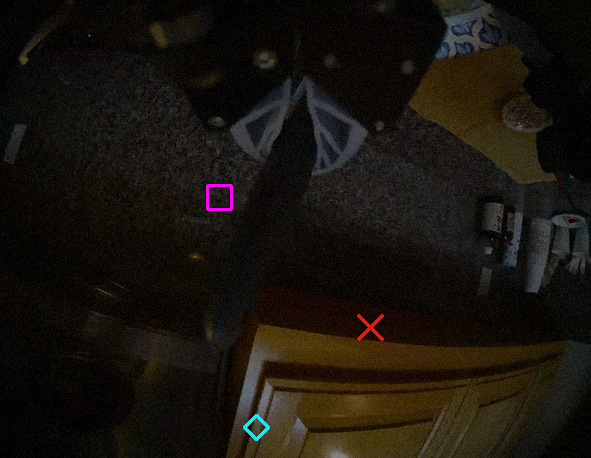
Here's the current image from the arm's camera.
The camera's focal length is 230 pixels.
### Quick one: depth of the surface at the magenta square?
It's roughly 52.7 cm from the lens.

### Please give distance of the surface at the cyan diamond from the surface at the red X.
About 24.3 cm apart.

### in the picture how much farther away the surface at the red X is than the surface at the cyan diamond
13.7 cm behind.

